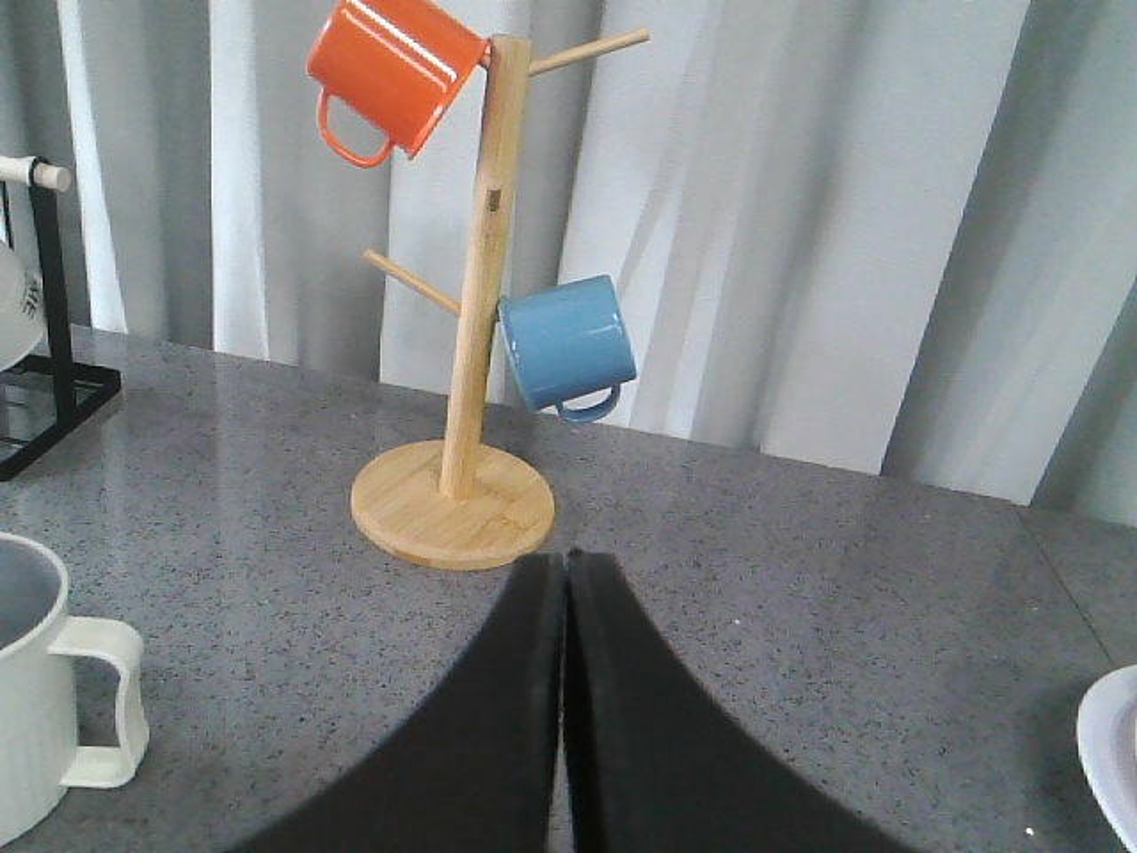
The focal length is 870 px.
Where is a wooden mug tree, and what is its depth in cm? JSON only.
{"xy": [452, 502], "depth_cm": 55.7}
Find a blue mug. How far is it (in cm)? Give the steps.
Pixel: (565, 336)
Endpoints: (512, 367), (628, 340)
Size in pixels = sqrt((628 - 512)^2 + (367 - 340)^2) = 119 px
True size: about 6.8 cm
Depth = focal length * true size / size in pixels = 870 * 6.8 / 119 = 49.7 cm
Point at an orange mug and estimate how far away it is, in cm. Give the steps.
Pixel: (397, 61)
Endpoints: (320, 35), (440, 115)
Size in pixels = sqrt((440 - 320)^2 + (115 - 35)^2) = 144 px
True size: about 7.2 cm
Depth = focal length * true size / size in pixels = 870 * 7.2 / 144 = 43.5 cm
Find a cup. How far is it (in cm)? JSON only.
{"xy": [45, 763], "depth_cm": 33.4}
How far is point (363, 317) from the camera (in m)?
0.72
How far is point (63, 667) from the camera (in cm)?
32.7
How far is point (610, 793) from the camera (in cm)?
6.4
